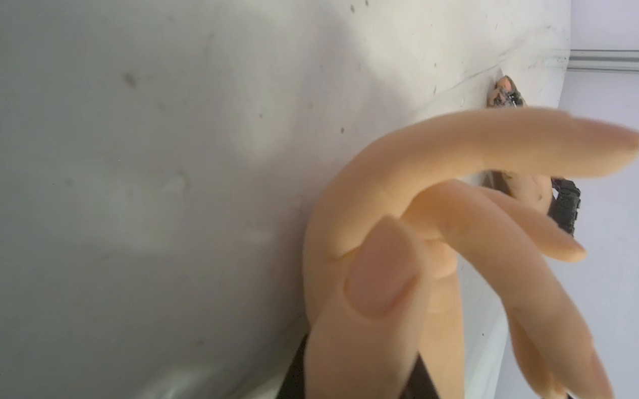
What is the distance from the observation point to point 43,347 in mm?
60

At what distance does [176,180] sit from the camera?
6.7cm

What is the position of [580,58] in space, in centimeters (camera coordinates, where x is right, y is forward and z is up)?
(51.3, 58.8, 25.9)

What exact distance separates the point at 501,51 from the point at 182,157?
0.749ft

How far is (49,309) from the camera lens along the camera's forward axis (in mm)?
59

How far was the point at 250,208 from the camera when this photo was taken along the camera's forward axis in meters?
0.083

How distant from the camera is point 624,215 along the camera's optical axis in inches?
22.10

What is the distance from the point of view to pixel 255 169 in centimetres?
8.0

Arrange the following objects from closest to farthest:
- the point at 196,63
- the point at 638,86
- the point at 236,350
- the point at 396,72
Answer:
1. the point at 196,63
2. the point at 236,350
3. the point at 396,72
4. the point at 638,86

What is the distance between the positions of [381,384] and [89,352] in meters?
0.051

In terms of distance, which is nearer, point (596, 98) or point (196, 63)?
point (196, 63)

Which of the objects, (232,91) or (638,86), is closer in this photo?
(232,91)

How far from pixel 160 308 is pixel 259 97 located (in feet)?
0.145

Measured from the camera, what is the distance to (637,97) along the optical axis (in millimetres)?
554

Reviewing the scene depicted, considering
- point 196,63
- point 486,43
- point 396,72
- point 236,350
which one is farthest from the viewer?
point 486,43

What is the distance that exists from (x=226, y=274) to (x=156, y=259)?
0.056 feet

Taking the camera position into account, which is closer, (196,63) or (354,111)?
(196,63)

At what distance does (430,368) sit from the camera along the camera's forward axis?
0.365ft

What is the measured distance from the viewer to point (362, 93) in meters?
0.104

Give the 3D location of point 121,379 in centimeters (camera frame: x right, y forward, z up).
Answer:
(-3.5, 7.1, -3.0)

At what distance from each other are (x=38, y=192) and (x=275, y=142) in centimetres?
4.3

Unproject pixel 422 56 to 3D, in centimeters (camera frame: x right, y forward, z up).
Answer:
(4.2, 12.9, 5.4)
